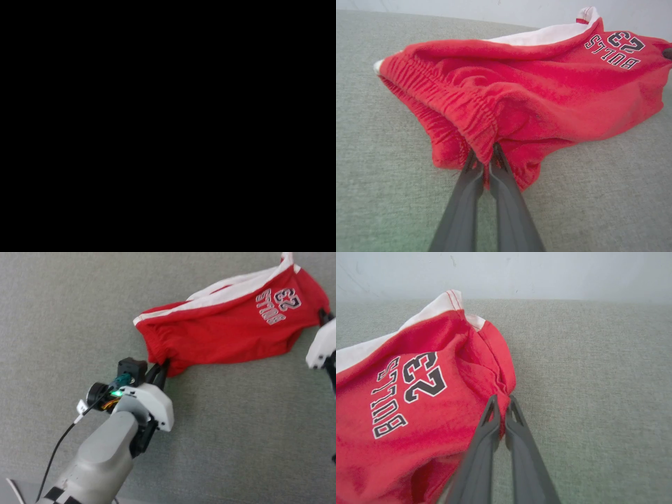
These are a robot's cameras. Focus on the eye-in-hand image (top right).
How far back from the lens is point (595, 151) in millimeters?
=> 150mm
Depth of point (573, 76) from the viewer in millimeters?
=> 171mm
Point (483, 53) vs point (342, 214), which is nearer the lens?
=> point (342, 214)
Which is nearest the camera out of point (406, 169) and point (579, 164)?
=> point (406, 169)
How far off is point (551, 95) from whoever took this picture in millimeters?
=> 155mm
So how far is point (406, 169) from point (342, 214) in millimeters?
=> 40mm
